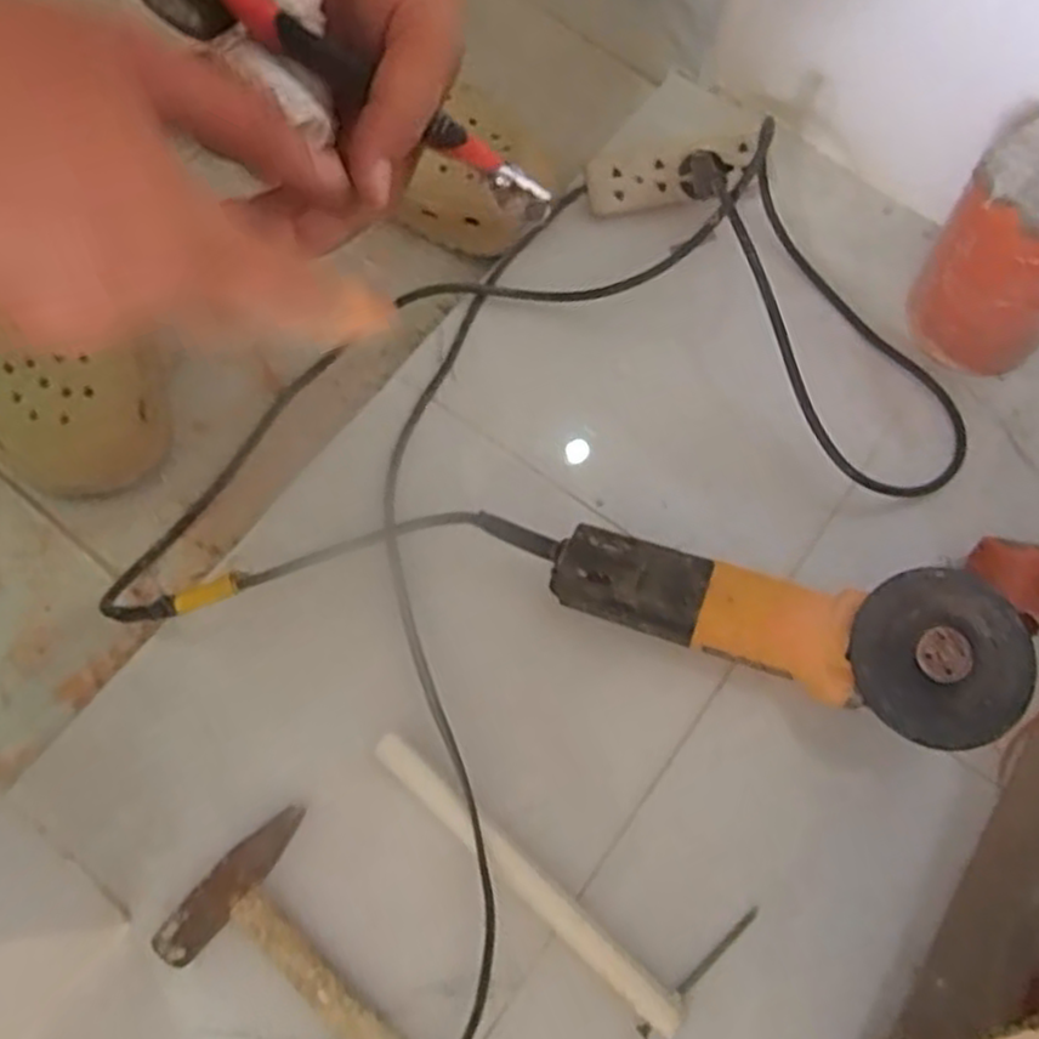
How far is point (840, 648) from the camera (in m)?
0.491
